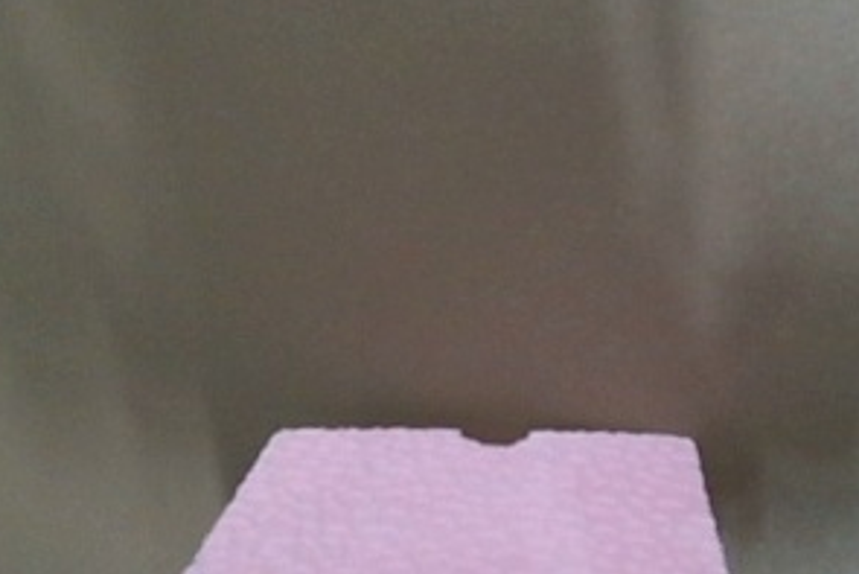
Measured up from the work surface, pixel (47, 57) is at 0 cm.
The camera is 15 cm above the work surface.
